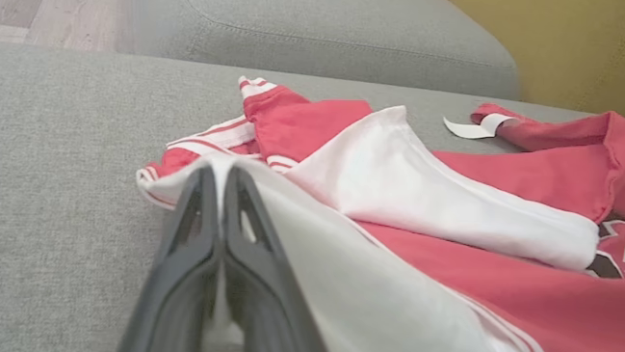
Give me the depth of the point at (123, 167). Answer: 243mm.
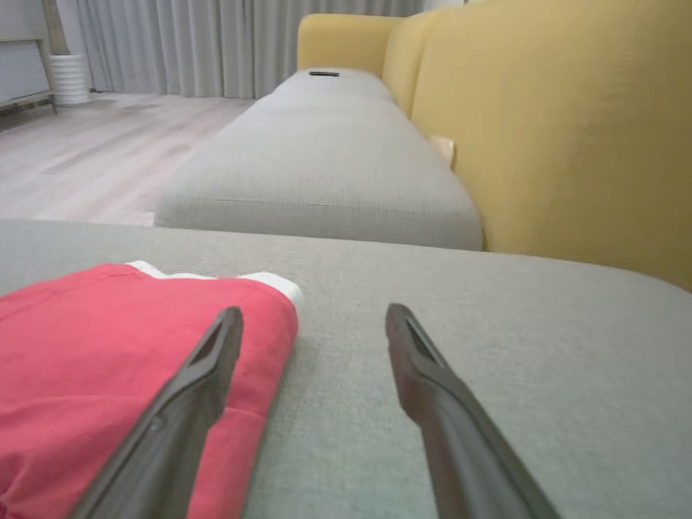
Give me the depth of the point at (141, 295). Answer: 192mm.
